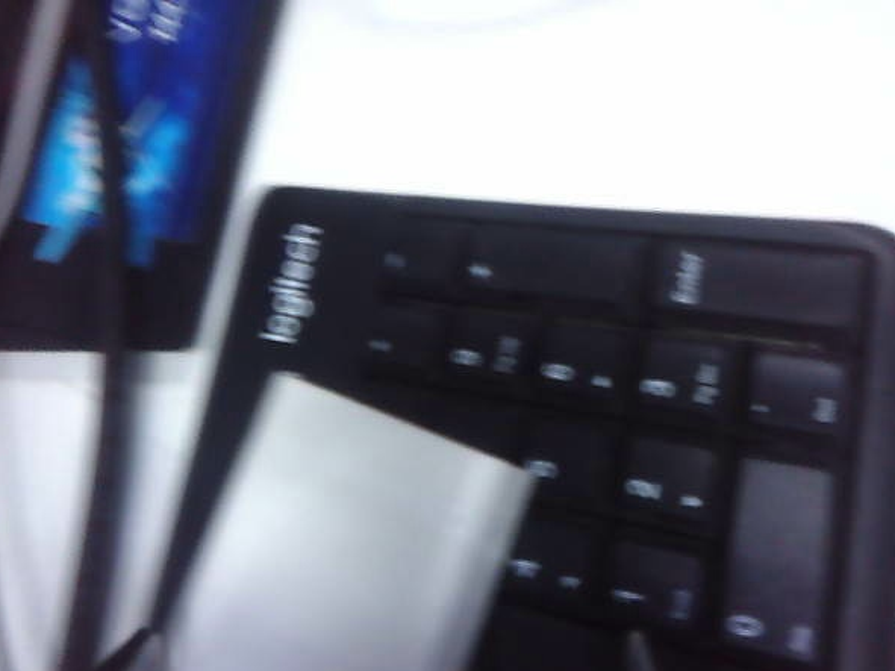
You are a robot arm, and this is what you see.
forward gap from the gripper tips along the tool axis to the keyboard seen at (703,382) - 0.045 m.
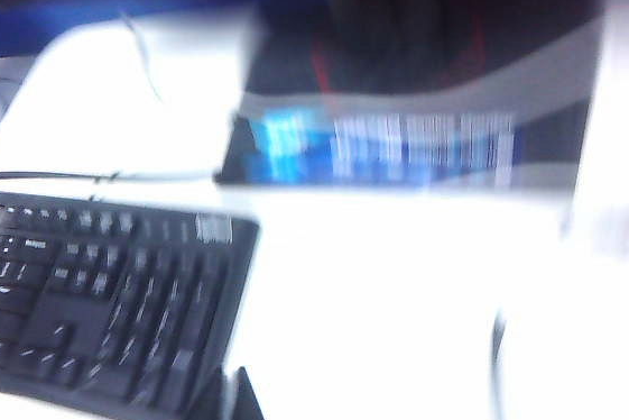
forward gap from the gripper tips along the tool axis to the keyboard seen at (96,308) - 0.184 m.
